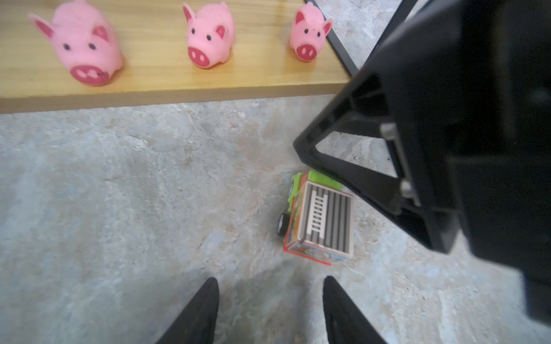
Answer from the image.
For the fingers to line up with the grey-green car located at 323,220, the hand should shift 0.025 metres to the right.
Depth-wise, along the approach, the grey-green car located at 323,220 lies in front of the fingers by 0.009 metres.
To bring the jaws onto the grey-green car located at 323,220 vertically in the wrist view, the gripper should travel 0.031 metres up.
